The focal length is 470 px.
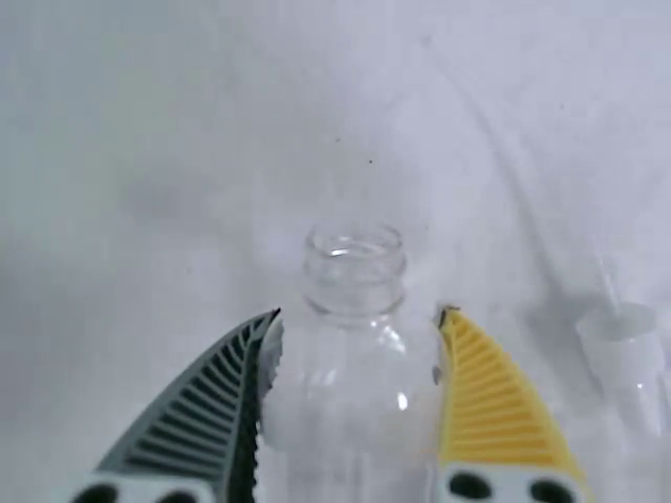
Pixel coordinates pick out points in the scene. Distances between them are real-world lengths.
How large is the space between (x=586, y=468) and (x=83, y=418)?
17.4cm

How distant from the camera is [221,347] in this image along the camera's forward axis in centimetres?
11.1

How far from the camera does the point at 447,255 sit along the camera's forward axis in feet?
0.52

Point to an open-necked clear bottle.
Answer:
[354, 278]

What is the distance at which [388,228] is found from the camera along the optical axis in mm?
155

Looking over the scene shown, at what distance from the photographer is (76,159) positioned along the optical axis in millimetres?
146

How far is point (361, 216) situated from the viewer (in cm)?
15.4

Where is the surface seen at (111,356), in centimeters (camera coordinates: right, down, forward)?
(-7.2, 3.3, 15.2)

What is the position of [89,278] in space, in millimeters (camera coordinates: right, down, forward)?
(-78, 8, 149)

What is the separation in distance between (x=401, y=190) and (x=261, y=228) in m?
0.05

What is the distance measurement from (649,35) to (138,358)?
201 mm

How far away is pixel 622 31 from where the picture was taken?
158mm

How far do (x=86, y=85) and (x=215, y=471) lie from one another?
12.2 centimetres

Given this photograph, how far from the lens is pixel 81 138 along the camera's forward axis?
14.5 centimetres

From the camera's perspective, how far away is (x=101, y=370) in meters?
0.15
